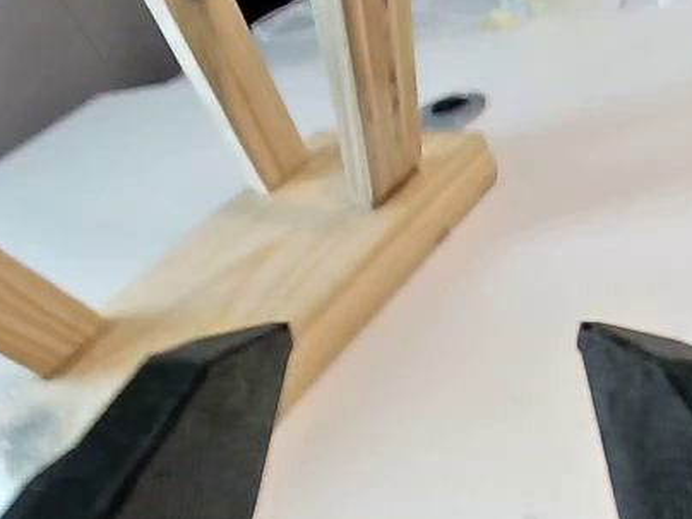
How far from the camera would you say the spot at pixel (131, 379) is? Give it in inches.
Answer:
About 3 inches.
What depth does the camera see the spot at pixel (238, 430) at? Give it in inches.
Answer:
About 3 inches.
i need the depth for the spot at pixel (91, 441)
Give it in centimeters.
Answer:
About 6 centimeters.
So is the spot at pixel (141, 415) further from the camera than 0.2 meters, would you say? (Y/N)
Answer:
N.
